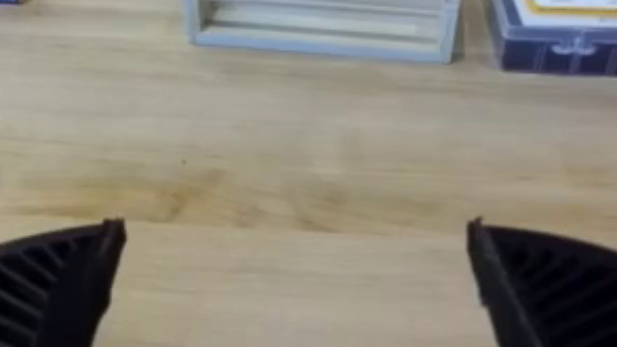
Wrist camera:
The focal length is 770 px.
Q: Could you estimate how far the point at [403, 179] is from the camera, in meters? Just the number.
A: 0.438
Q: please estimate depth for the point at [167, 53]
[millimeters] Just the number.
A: 531
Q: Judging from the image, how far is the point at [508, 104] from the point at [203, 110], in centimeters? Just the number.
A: 19.5
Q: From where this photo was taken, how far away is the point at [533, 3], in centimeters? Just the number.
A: 51.6
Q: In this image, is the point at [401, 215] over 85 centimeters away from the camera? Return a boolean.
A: false
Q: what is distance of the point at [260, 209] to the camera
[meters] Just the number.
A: 0.414
